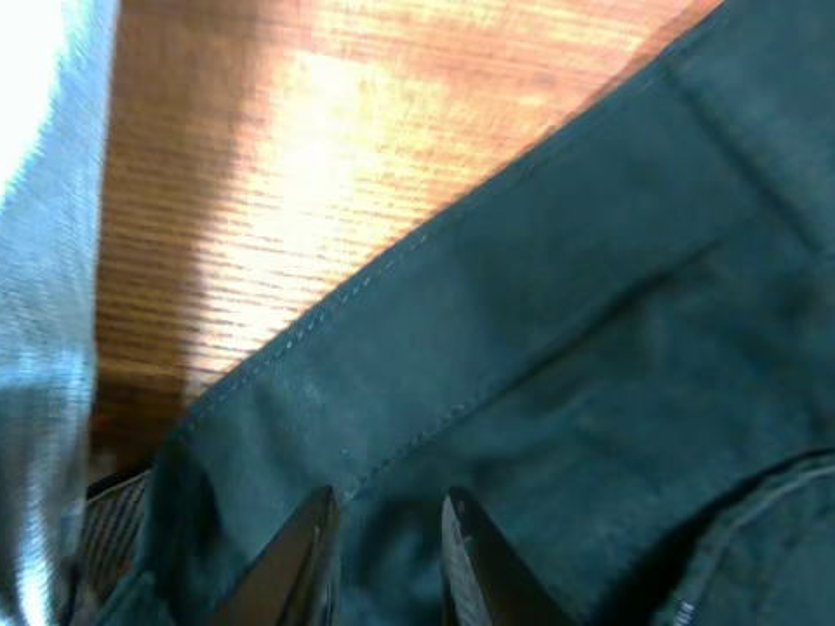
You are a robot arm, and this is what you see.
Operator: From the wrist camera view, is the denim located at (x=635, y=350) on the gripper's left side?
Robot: no
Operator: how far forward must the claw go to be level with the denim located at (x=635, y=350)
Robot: 0.041 m
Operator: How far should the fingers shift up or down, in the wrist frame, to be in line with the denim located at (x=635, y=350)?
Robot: 0.009 m up
